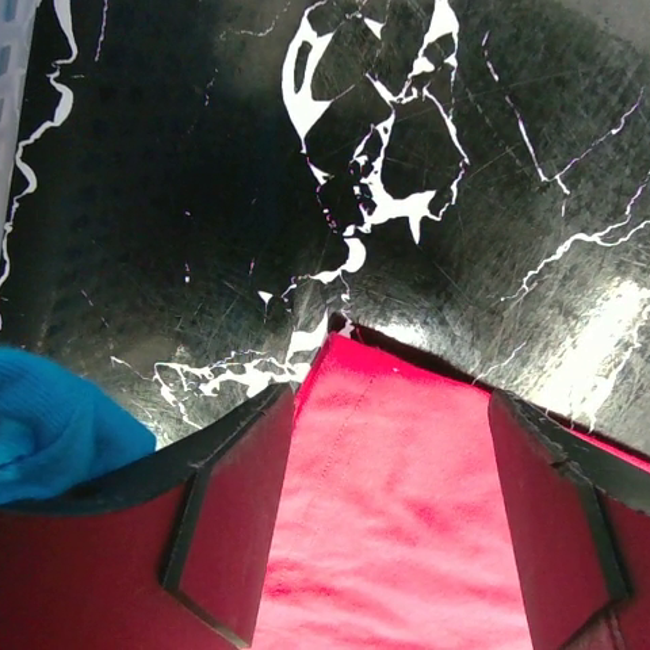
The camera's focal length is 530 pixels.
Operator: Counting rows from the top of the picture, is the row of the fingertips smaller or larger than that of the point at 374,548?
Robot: smaller
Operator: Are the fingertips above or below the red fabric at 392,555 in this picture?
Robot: above
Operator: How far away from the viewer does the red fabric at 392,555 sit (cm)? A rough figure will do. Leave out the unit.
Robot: 20
